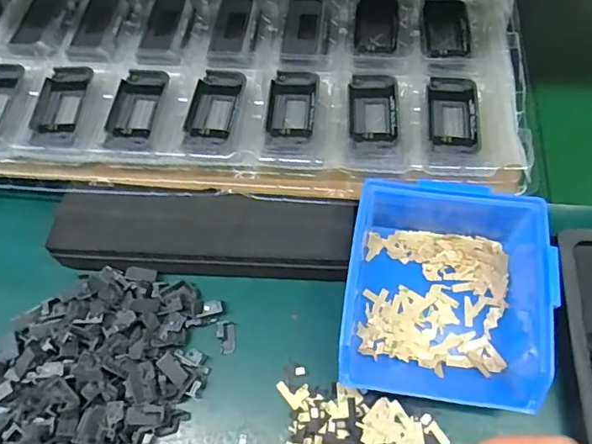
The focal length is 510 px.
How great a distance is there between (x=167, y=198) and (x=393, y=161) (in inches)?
6.65

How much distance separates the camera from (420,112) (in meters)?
0.373

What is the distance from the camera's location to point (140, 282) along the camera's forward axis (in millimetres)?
383

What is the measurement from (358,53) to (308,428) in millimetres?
286

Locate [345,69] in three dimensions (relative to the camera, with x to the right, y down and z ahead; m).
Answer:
(0.039, -0.121, 0.404)

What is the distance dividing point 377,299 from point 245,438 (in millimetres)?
129

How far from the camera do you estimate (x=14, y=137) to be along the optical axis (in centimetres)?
39.4

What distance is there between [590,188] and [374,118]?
21.5 cm

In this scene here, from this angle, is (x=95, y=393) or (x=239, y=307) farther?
(x=239, y=307)

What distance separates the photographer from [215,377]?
1.186 ft

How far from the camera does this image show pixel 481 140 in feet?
1.162

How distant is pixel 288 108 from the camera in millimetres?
392

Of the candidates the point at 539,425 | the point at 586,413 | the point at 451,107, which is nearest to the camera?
the point at 586,413

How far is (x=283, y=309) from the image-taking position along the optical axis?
0.371 metres

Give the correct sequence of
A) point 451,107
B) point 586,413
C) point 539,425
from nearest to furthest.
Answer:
point 586,413 → point 539,425 → point 451,107

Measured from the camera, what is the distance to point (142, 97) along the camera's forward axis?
410 mm

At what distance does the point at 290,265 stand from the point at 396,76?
16.7 centimetres

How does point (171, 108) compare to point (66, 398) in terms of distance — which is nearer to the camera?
point (66, 398)

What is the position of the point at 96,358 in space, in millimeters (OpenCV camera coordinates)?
(-131, 90, 347)

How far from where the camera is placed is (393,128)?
0.371 m

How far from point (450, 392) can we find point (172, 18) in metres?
0.371

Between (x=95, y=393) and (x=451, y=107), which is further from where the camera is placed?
(x=451, y=107)

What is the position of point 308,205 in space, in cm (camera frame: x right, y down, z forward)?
(0.9, -1.2, 37.5)
